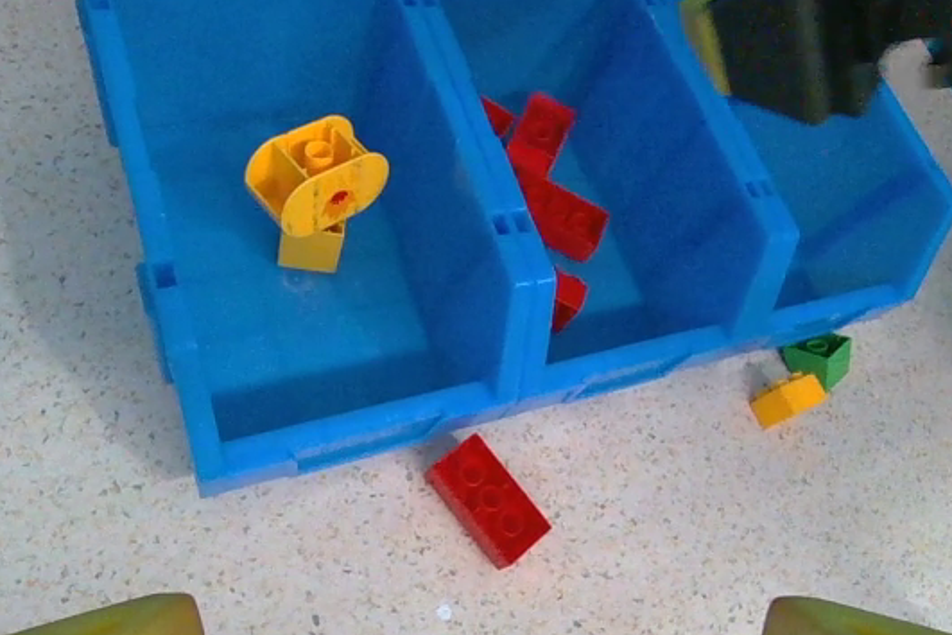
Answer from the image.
A tray lid slides in from the camera's right side. Which is hidden last: the yellow lego at (312,176) or the red lego at (472,481)? the yellow lego
With columns numbered from the left edge, is the column shift that would bring the yellow lego at (312,176) to the centre negative or positive? positive
